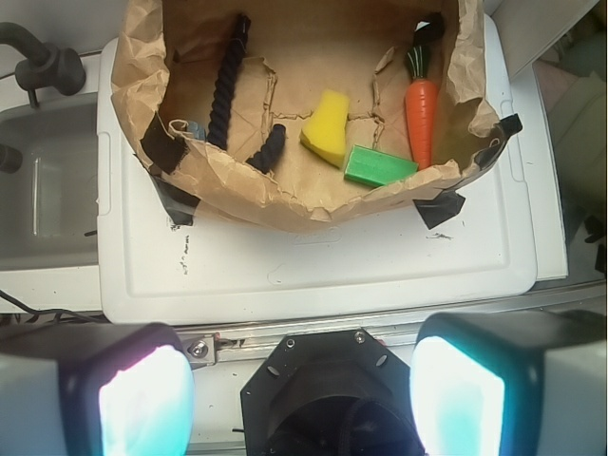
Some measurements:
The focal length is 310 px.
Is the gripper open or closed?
It is open.

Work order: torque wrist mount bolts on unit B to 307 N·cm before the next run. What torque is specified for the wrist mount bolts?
307 N·cm

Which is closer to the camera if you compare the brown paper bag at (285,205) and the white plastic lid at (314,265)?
brown paper bag

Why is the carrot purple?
The carrot isn't purple; it is orange.

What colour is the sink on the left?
The sink is grey.

